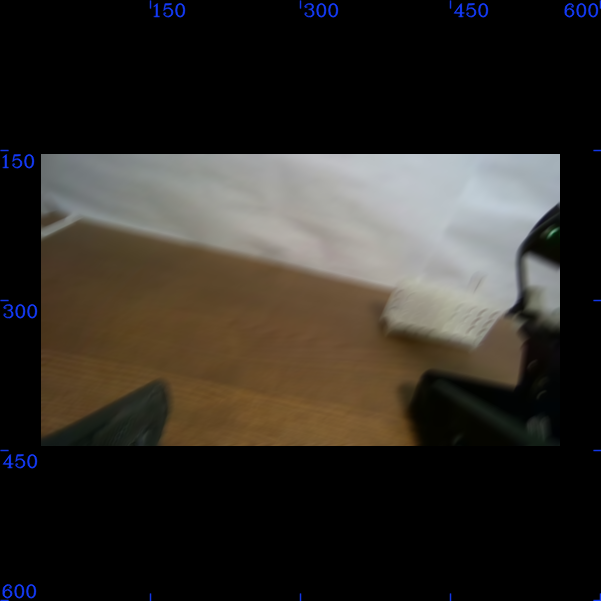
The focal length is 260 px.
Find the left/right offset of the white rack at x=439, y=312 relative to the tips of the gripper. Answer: Something like 23 cm to the right.
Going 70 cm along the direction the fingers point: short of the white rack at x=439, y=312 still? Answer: No.
